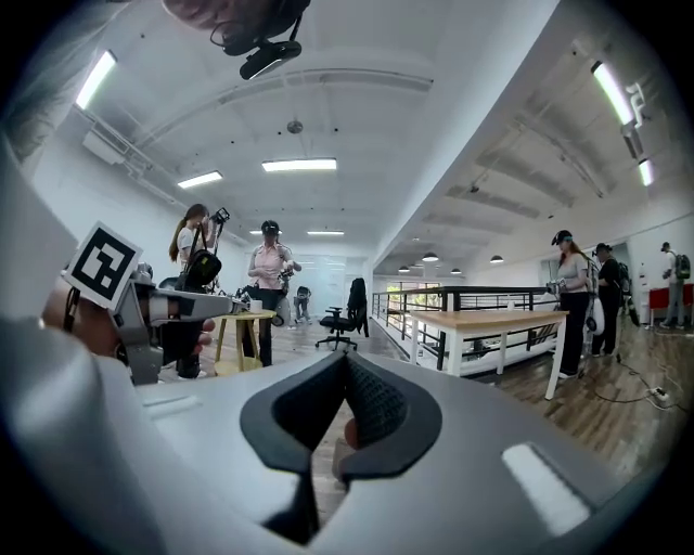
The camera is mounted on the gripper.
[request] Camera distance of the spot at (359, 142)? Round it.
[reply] Approximately 714 centimeters.
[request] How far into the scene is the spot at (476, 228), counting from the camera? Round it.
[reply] Somewhere near 1282 centimeters.
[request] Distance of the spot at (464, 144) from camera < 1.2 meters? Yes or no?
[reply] no
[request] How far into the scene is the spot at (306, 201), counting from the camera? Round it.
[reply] It's roughly 1276 centimeters from the lens.
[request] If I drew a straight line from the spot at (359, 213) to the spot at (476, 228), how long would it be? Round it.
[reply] It's about 1125 centimeters.
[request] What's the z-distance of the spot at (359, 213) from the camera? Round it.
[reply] That's 1424 centimeters.
